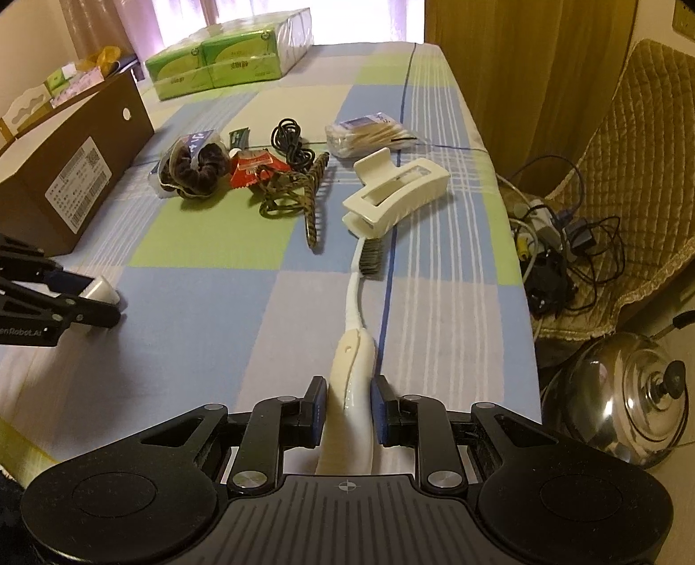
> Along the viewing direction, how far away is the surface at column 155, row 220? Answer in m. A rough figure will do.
0.27 metres
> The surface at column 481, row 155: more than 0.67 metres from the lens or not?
no
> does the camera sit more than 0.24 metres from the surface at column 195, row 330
no
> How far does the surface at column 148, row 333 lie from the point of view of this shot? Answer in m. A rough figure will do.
0.19 metres
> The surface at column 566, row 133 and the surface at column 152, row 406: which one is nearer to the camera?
the surface at column 152, row 406
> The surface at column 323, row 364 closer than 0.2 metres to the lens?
yes
